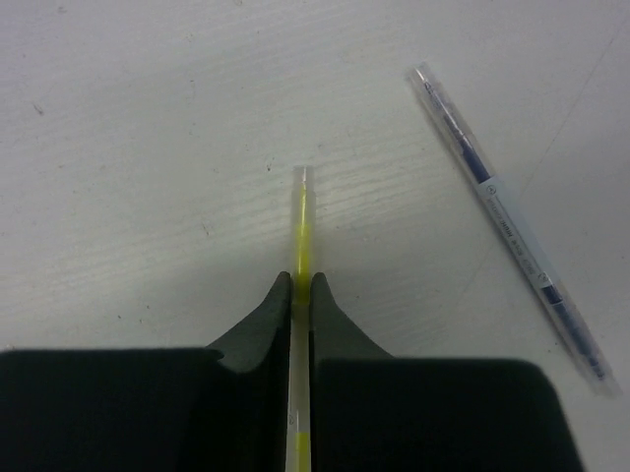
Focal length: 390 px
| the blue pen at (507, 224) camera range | 151 mm |
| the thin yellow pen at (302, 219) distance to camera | 148 mm |
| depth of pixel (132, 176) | 146 mm |
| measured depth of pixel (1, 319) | 143 mm |
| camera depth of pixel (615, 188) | 153 mm |
